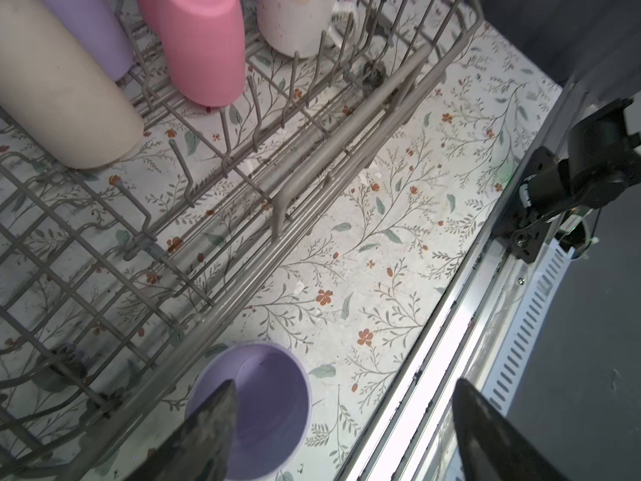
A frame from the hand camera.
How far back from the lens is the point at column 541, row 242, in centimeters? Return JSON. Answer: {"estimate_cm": 36.4}
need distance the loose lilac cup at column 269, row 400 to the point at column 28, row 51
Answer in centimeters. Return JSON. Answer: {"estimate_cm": 30.7}
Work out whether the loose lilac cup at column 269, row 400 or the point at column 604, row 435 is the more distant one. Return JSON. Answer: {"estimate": "point at column 604, row 435"}
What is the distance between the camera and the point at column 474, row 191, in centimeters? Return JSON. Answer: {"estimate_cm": 38.2}
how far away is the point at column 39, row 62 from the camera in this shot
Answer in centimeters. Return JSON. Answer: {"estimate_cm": 20.2}
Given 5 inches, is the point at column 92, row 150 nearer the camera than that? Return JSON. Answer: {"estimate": false}
